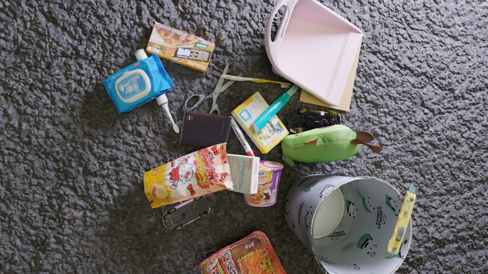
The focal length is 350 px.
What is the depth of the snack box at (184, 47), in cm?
86.9
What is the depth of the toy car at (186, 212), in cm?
87.6
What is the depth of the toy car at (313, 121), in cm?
93.3
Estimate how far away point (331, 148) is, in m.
0.813
